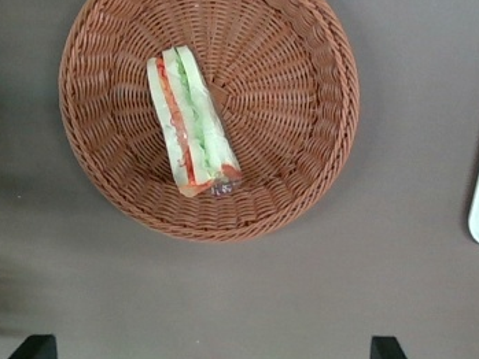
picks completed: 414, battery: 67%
lateral/vertical alignment correction for the basket at (282, 17)
In inches, please. Tell me briefly. Answer: Approximately 1.5 inches to the right and 5.7 inches up.
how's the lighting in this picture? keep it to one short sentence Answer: the lighting is soft and even, with only faint shadows.
Compute the x-y correction (tool frame, no approach) needed to point the gripper at the sandwich at (192, 118). In inches, please. Reply in plain English. Answer: 1.8 inches to the left and 1.9 inches up to line up with the sandwich at (192, 118).
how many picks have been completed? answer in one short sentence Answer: 414 picks have been completed.
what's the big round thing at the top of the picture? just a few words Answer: a brown woven basket
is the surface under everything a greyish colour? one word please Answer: yes
